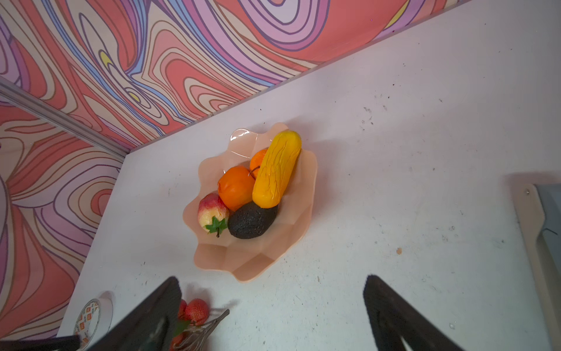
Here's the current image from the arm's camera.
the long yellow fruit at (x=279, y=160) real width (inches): 1.9
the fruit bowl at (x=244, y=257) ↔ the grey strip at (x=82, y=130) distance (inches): 29.5
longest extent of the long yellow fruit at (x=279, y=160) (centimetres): 11.7
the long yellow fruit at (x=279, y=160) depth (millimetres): 297
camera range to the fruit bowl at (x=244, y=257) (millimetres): 307
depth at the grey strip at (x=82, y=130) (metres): 0.673
